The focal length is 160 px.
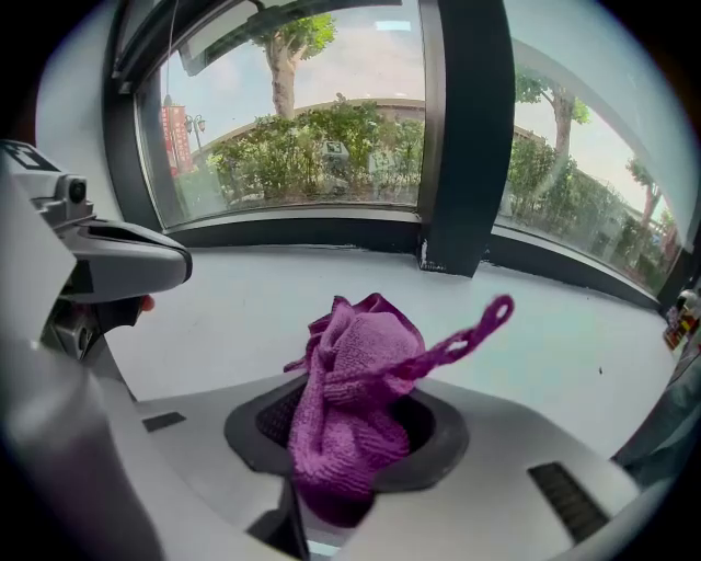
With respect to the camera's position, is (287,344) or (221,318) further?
(221,318)

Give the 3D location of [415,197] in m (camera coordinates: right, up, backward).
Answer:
(0.114, 0.152, -0.261)

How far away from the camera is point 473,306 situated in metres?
0.155

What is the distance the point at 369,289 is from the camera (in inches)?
7.20

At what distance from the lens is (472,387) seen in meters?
0.094

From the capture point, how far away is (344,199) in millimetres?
296

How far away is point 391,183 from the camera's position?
0.861ft

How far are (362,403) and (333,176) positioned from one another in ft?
1.091

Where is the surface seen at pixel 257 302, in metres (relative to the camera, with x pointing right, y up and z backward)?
(-0.105, -0.021, -0.173)

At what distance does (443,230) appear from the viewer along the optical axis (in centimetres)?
16.7

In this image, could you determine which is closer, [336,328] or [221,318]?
[336,328]

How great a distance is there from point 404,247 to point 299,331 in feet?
0.606

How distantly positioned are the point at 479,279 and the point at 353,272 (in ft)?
0.556

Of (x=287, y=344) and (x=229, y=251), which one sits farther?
(x=229, y=251)

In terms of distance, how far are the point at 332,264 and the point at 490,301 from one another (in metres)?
0.203

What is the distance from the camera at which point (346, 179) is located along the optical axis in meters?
0.275

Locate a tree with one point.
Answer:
[286, 45]

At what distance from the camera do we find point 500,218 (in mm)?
215
